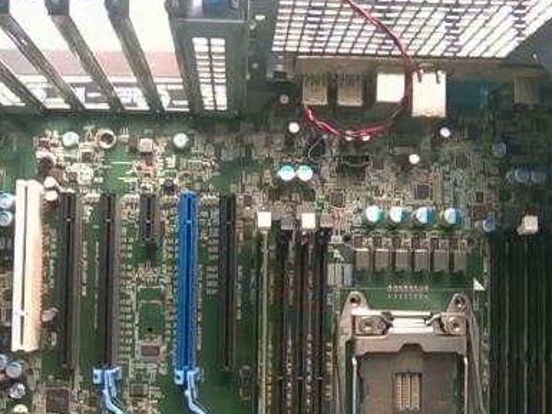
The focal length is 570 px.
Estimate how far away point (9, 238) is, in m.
0.293
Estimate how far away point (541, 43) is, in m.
0.249
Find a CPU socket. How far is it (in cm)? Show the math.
Position in the image: (406, 376)
Opposite edges: (336, 390), (476, 390)
Span in the image = 476 − 336 = 140 px
Actual span ≈ 7.5 cm
Distance = focal length × actual span / span in the image = 570 × 7.5 / 140 = 30.5 cm
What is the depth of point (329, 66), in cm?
27.8
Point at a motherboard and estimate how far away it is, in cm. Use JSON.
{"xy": [211, 300], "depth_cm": 29.9}
